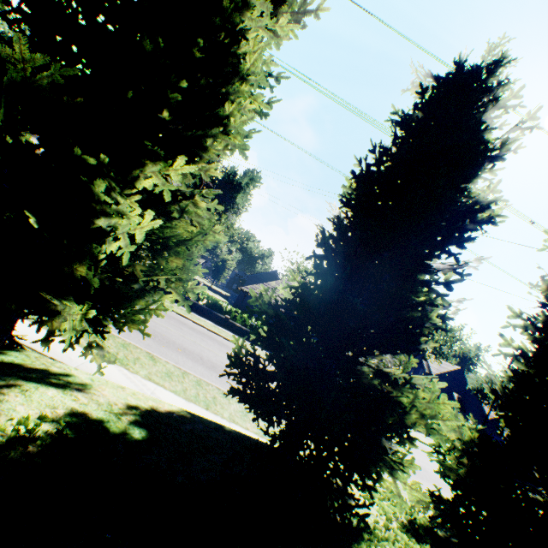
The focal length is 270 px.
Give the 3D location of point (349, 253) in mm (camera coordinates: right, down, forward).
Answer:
(1416, -376, 5121)

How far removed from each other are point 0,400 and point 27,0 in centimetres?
494

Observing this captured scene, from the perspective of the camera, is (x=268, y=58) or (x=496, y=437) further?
(x=496, y=437)

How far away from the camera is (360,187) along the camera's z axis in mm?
5590

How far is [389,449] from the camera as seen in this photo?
4422 mm

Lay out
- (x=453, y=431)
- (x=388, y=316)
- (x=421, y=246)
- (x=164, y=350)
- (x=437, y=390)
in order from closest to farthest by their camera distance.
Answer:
1. (x=437, y=390)
2. (x=388, y=316)
3. (x=421, y=246)
4. (x=453, y=431)
5. (x=164, y=350)

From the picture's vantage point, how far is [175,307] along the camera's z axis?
1923 cm

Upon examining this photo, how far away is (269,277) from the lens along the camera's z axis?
67.7 meters

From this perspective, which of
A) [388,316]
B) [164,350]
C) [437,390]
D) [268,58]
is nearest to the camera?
[437,390]

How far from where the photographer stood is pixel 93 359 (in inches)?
176

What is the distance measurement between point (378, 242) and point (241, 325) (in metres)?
20.2

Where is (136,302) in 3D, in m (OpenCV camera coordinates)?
(-2.19, 0.46, 4.36)

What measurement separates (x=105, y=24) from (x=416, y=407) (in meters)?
8.36

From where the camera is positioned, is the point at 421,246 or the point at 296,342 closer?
the point at 421,246

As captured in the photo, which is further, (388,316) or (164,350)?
(164,350)

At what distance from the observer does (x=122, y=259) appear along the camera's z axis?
430cm

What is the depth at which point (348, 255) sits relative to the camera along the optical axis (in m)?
5.11

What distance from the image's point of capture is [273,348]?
17.0ft

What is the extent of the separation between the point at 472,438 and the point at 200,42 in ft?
27.7

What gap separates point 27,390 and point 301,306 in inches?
163

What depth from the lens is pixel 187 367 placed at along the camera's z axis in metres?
10.2

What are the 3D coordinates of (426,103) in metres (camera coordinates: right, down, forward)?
(2.77, -3.10, 4.97)

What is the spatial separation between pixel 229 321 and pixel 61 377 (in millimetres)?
17554
